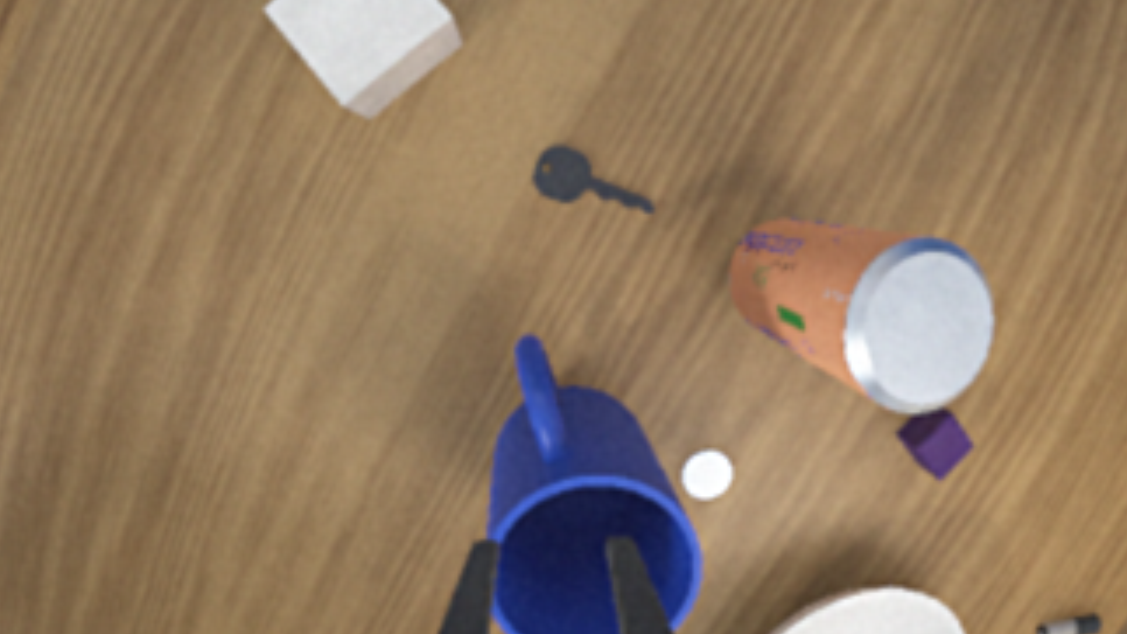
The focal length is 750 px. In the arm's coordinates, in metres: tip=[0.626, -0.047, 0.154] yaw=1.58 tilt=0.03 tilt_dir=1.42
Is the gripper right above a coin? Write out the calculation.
Coin: at (705, 474)
Spot straight below the gripper: (541, 423)
Gap right in the picture: about 0.079 m
Gap up in the picture: about -0.057 m
Picture right, in the arm's axes = (cos(yaw), sin(yaw)) = (cos(1.58), sin(1.58)) = (-0.009, 1.000)
Picture up, in the arm's axes = (-sin(yaw), cos(yaw)) = (-1.000, -0.009)
Move = gap right * picture right + gap up * picture up = 0.079 * (-0.009, 1.000) + (-0.057) * (-1.000, -0.009) = (0.056, 0.080) m
Target = tip + move = (0.626, -0.047) + (0.056, 0.080) = (0.682, 0.033) m
Distance to move = sqrt(0.056^2 + 0.080^2) = 0.098 m
Lined up (within 0.02 m)? 0.098 >= 0.02, so no
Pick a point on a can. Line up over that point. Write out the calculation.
Can: at (869, 306)
Spot straight below the gripper: (541, 423)
Gap right in the picture: about 0.091 m
Gap up in the picture: about 0.043 m
Picture right, in the arm's axes = (cos(yaw), sin(yaw)) = (cos(1.58), sin(1.58)) = (-0.009, 1.000)
Picture up, in the arm's axes = (-sin(yaw), cos(yaw)) = (-1.000, -0.009)
Move = gap right * picture right + gap up * picture up = 0.091 * (-0.009, 1.000) + 0.043 * (-1.000, -0.009) = (-0.044, 0.091) m
Target = tip + move = (0.626, -0.047) + (-0.044, 0.091) = (0.582, 0.044) m
Distance to move = sqrt((-0.044)^2 + 0.091^2) = 0.101 m
Lined up already (within 0.02 m)? 0.101 >= 0.02, so no
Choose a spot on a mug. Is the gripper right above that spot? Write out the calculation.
Mug: at (575, 523)
Spot straight below the gripper: (541, 423)
Gap right in the picture: about 0.017 m
Gap up in the picture: about -0.078 m
Picture right, in the arm's axes = (cos(yaw), sin(yaw)) = (cos(1.58), sin(1.58)) = (-0.009, 1.000)
Picture up, in the arm's axes = (-sin(yaw), cos(yaw)) = (-1.000, -0.009)
Move = gap right * picture right + gap up * picture up = 0.017 * (-0.009, 1.000) + (-0.078) * (-1.000, -0.009) = (0.078, 0.018) m
Target = tip + move = (0.626, -0.047) + (0.078, 0.018) = (0.704, -0.029) m
Distance to move = sqrt(0.078^2 + 0.018^2) = 0.080 m
Lined up (within 0.02 m)? 0.080 >= 0.02, so no
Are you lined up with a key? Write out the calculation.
Key: at (579, 180)
Spot straight below the gripper: (541, 423)
Gap right in the picture: about 0.021 m
Gap up in the picture: about 0.079 m
Picture right, in the arm's axes = (cos(yaw), sin(yaw)) = (cos(1.58), sin(1.58)) = (-0.009, 1.000)
Picture up, in the arm's axes = (-sin(yaw), cos(yaw)) = (-1.000, -0.009)
Move = gap right * picture right + gap up * picture up = 0.021 * (-0.009, 1.000) + 0.079 * (-1.000, -0.009) = (-0.079, 0.020) m
Target = tip + move = (0.626, -0.047) + (-0.079, 0.020) = (0.547, -0.027) m
Distance to move = sqrt((-0.079)^2 + 0.020^2) = 0.081 m
Lined up (within 0.02 m)? 0.081 >= 0.02, so no
